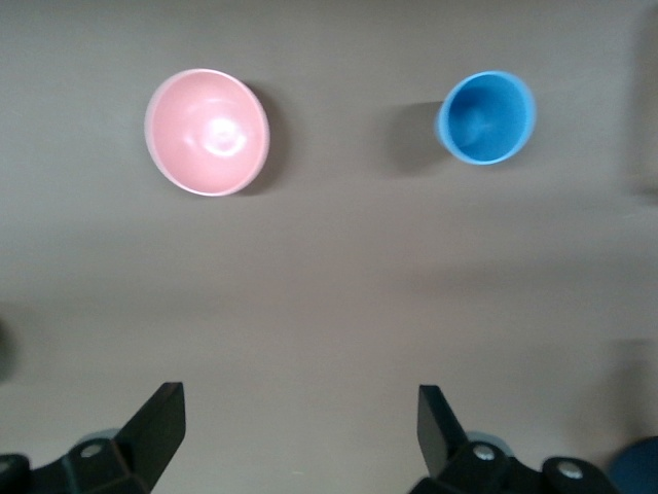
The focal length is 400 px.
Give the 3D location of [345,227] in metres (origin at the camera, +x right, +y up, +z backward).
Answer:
(0.019, 0.027, -0.516)

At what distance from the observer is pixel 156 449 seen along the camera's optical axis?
12.6cm

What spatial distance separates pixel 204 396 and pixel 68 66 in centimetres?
47.6

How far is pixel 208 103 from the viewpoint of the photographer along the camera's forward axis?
467 millimetres

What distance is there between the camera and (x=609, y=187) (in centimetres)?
48.7

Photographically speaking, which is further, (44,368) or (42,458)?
(42,458)

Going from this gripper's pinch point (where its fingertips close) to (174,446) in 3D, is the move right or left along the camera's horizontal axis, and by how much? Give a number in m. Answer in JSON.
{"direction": "left", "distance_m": 0.046}

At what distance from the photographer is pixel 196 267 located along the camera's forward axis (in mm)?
540

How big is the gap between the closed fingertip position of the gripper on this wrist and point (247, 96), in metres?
0.366

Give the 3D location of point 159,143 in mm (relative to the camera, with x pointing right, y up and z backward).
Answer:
(-197, 121, -455)

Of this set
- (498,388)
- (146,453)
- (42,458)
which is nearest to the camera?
(146,453)

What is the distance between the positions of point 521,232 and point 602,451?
36.2 centimetres

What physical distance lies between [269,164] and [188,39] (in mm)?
173

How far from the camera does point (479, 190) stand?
0.496 m

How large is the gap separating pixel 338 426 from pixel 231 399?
16.4 centimetres

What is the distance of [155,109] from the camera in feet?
1.440

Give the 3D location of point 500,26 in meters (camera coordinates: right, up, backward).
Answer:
(0.192, 0.254, -0.450)

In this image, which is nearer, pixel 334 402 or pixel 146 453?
pixel 146 453

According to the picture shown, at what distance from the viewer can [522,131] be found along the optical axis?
1.240ft

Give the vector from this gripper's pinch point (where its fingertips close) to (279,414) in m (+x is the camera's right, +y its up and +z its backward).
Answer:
(-0.067, -0.187, -0.428)

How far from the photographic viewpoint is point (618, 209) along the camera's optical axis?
1.615 ft

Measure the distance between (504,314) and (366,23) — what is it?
406 millimetres

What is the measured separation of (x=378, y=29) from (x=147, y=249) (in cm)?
40.5

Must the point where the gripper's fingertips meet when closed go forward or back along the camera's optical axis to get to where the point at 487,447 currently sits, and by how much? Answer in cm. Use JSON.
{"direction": "back", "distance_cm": 5.9}

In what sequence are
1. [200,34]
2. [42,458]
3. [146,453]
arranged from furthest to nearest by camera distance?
[42,458], [200,34], [146,453]

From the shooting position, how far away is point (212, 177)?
482 mm
